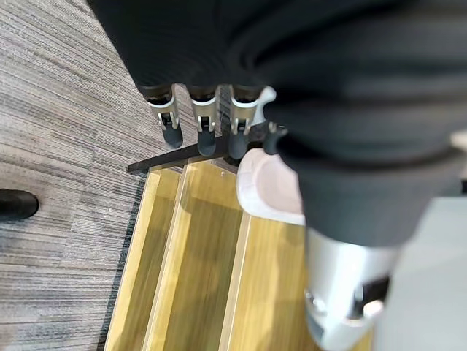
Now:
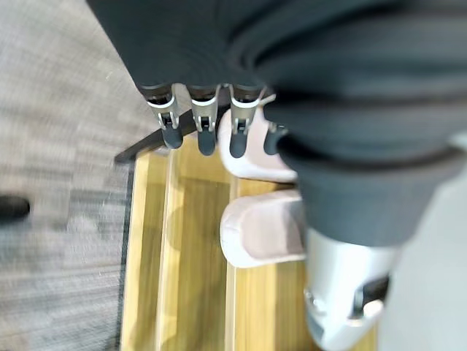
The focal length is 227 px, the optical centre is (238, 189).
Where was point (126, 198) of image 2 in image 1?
[133, 206]
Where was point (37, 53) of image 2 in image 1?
[72, 59]
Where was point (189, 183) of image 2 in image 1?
[198, 203]
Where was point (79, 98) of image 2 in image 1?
[105, 105]
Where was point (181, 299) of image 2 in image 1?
[171, 318]
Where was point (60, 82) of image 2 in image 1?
[90, 88]
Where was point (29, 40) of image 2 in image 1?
[67, 45]
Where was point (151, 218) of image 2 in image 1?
[153, 229]
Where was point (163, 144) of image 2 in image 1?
[178, 164]
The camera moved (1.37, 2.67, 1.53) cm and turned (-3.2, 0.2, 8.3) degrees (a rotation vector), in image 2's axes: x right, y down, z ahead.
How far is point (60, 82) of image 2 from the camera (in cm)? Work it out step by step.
Same point in image 1: (90, 88)
Lens distortion: small
Without the rotation = (90, 88) rotated by (3.2, -0.2, -8.3) degrees = (71, 96)
Shift in y = 96 - 82 = 14 px
Pixels from centre = 96 - 189 = -93 px
Depth = (focal length * move down - pixels from centre * move ahead) / shift = (227 * 2.67 - (-93) * 1.53) / 14 = (606.09 - (-142.29)) / 14 = 748.38 / 14 = 53.5 cm
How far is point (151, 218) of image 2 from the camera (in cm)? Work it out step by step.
Same point in image 1: (153, 229)
Lens distortion: small
Without the rotation = (153, 229) rotated by (3.2, -0.2, -8.3) degrees = (159, 228)
Shift in y = 228 - 218 = 10 px
Pixels from centre = 228 - 189 = 39 px
Depth = (focal length * move down - pixels from centre * move ahead) / shift = (227 * 2.67 - 39 * 1.53) / 10 = (606.09 - 59.67) / 10 = 546.42 / 10 = 54.6 cm
